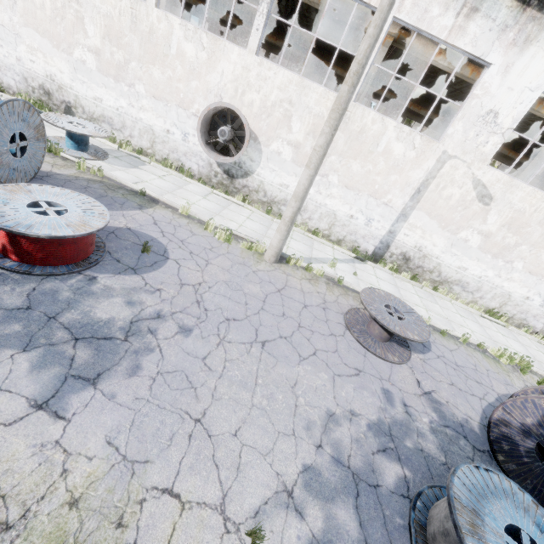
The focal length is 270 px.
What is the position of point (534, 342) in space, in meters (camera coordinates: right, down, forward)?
(12.09, 3.23, 12.54)

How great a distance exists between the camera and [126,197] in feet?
28.8

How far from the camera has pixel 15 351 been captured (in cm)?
384

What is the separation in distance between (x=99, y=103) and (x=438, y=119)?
80.1 ft

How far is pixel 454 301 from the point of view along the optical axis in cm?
1253

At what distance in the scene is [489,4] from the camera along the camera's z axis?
28.2ft

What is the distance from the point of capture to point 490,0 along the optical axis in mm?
8562

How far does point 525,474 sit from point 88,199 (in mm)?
10581

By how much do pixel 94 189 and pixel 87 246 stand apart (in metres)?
3.78

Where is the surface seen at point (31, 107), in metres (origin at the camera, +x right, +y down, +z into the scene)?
(-5.85, -3.99, 6.60)

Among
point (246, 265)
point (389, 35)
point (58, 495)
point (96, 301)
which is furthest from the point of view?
point (389, 35)

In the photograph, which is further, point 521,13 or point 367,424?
point 521,13

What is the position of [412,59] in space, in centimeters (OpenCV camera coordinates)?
(937, -1418, 1811)

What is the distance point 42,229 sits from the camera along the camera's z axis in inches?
188

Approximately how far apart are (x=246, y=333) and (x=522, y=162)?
2953 cm

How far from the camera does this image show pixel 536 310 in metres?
12.8

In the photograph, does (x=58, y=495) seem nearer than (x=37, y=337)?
Yes

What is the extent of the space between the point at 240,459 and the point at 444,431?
4.60 m

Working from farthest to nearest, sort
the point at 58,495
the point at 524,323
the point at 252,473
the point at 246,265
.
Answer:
1. the point at 524,323
2. the point at 246,265
3. the point at 252,473
4. the point at 58,495

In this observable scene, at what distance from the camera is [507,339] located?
11523mm

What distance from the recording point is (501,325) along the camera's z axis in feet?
41.5

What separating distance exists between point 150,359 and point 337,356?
4.06 m
